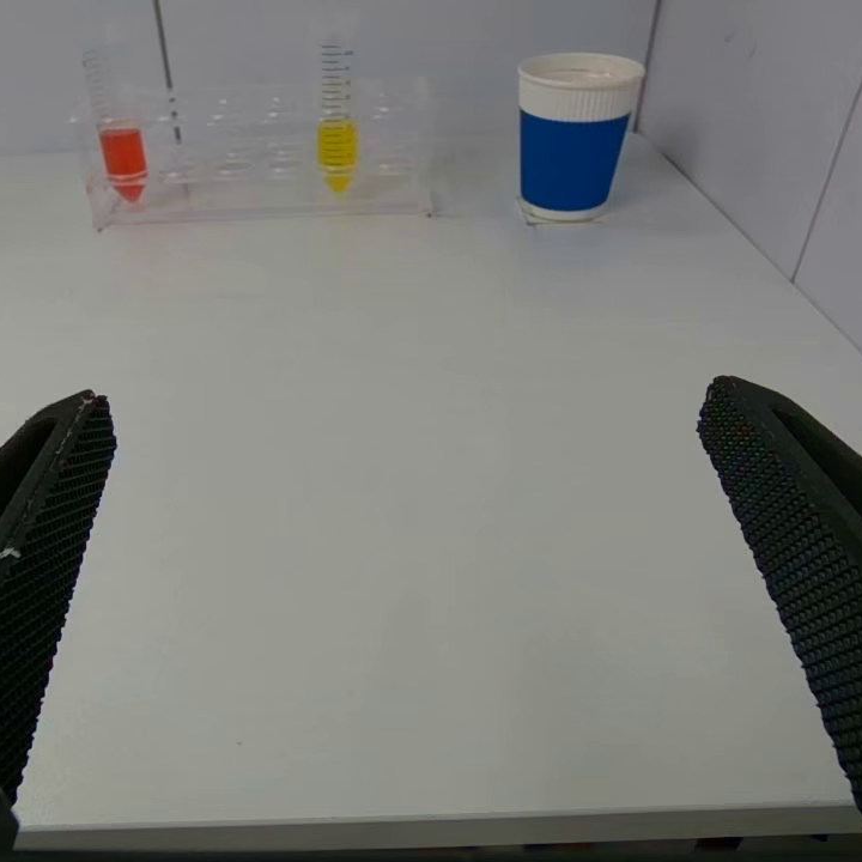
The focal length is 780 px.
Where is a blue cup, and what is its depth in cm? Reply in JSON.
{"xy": [577, 87], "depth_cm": 45.7}
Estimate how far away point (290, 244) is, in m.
0.505
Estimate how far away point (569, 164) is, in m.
0.490
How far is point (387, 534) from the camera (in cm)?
29.8
